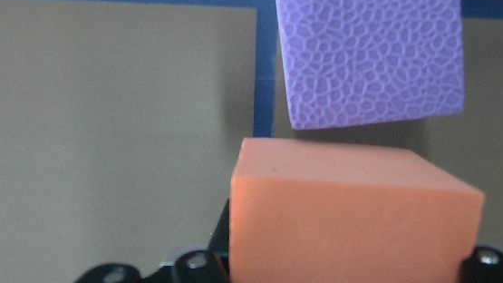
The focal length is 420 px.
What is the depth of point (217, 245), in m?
0.12
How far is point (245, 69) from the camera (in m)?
0.20
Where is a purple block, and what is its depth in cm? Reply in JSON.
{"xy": [369, 7], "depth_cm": 13.5}
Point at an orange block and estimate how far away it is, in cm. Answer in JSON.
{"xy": [351, 238], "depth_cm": 10.9}
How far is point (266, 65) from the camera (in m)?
0.20
